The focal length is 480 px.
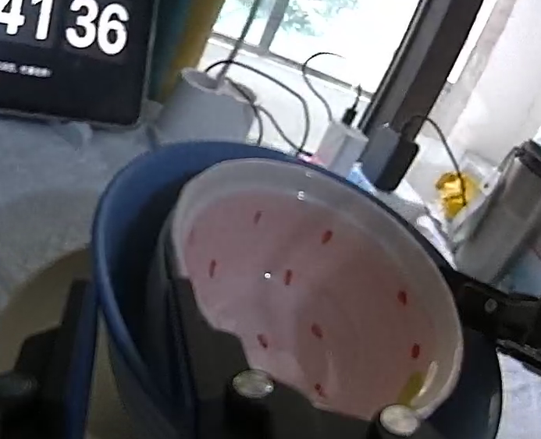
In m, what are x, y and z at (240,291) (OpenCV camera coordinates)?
(-0.012, 0.030, 0.199)

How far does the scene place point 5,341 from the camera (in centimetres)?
16.1

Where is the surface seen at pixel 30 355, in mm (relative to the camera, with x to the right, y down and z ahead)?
(-45, 28, 82)

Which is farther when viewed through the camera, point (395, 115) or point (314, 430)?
point (395, 115)

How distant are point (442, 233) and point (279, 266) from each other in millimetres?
446

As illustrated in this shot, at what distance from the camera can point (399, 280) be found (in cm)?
19.9

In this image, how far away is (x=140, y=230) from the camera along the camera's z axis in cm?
15.0

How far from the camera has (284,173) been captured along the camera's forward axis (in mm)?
202

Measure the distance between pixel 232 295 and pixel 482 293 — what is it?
103 millimetres

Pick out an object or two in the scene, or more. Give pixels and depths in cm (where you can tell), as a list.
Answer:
- beige plate (48,320)
- blue bowl (126,265): 13.9 cm
- tablet clock (17,15): 31.5 cm

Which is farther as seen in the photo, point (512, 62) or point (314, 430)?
point (512, 62)

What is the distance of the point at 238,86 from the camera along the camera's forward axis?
1.510 ft

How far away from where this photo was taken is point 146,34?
39.7 centimetres

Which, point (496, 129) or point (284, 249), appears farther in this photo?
point (496, 129)

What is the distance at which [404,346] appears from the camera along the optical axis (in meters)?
0.184

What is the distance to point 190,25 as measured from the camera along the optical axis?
1.456 feet

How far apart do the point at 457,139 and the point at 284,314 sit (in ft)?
8.277

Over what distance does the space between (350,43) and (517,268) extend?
74.31 inches
